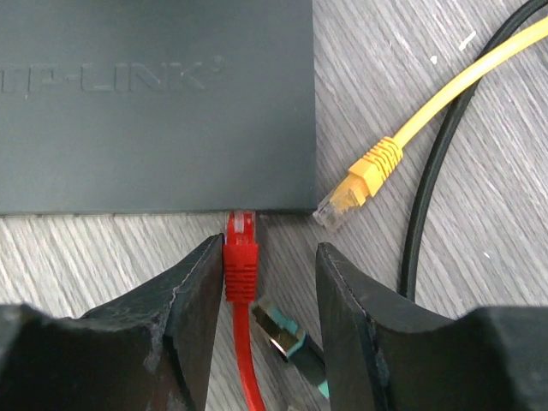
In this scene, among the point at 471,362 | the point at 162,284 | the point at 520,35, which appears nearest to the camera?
the point at 471,362

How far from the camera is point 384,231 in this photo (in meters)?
0.154

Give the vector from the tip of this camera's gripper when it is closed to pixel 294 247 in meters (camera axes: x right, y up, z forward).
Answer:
(0.010, 0.000, 0.004)

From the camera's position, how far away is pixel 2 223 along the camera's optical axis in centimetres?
15.5

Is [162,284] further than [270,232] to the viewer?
No

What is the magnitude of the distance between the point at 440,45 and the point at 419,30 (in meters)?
0.012

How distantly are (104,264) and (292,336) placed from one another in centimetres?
8.2

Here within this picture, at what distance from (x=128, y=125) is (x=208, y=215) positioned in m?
0.047

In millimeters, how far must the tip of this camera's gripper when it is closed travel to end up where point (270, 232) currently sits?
8

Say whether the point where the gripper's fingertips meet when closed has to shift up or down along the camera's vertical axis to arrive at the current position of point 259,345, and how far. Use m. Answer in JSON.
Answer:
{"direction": "down", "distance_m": 0.039}

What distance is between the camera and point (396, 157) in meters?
0.150

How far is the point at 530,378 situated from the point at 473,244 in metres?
0.139

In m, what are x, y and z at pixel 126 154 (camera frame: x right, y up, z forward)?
(-0.057, 0.020, 0.144)

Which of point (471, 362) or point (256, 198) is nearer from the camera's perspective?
point (471, 362)

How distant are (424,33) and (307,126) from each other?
0.236ft

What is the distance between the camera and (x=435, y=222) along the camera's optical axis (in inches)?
6.10

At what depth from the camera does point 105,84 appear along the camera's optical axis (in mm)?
146

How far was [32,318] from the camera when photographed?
0.036m

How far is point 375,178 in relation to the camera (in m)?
0.144

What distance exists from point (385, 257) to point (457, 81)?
78 mm

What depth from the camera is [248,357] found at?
141 mm

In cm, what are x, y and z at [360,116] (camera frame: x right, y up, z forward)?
(3.7, 3.9, 16.0)

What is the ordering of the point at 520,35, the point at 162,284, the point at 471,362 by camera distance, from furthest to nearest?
the point at 520,35
the point at 162,284
the point at 471,362

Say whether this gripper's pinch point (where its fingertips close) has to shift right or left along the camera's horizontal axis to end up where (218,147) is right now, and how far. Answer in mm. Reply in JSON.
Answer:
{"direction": "left", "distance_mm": 20}

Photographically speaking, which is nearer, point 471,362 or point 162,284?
point 471,362

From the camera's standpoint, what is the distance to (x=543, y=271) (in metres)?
0.153

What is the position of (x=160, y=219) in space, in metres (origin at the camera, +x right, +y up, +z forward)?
(-0.047, -0.006, 0.155)
